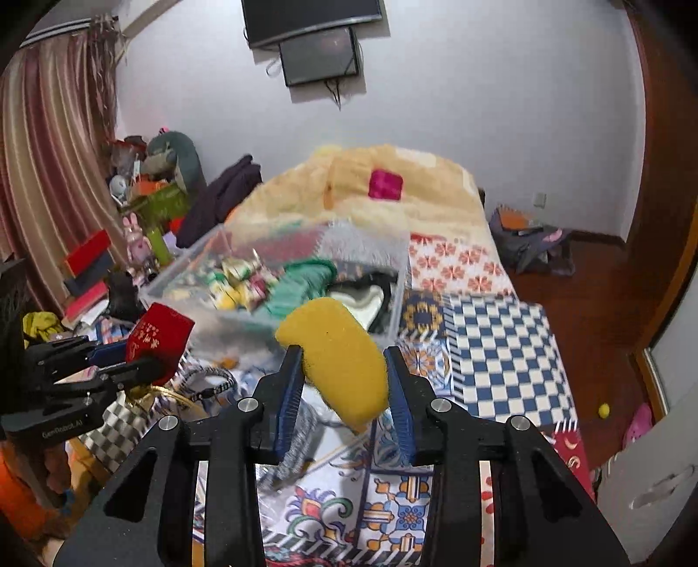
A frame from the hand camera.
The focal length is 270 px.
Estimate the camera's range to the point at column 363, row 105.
117.3 cm
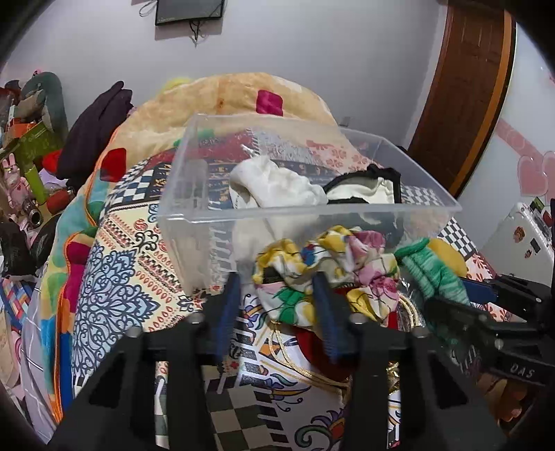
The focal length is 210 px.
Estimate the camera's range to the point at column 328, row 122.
64.1 cm
